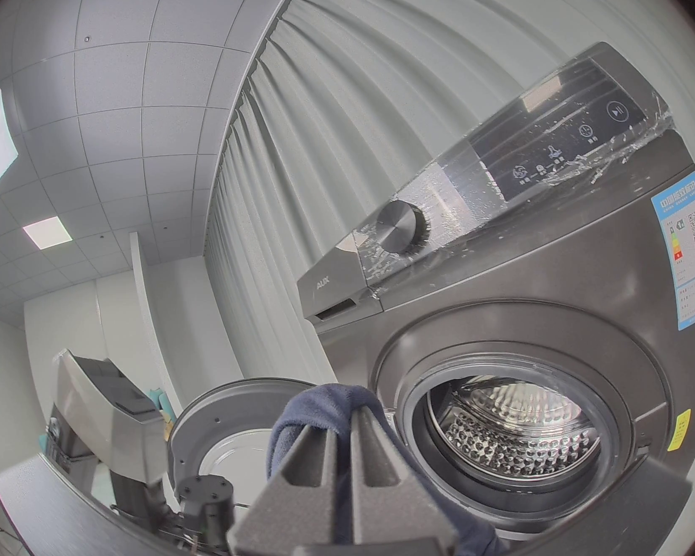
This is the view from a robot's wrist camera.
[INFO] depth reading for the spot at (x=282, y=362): 1907 millimetres
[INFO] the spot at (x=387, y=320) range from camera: 297 millimetres
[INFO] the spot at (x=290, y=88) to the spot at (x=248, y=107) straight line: 693 millimetres
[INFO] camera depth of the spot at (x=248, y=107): 1516 millimetres
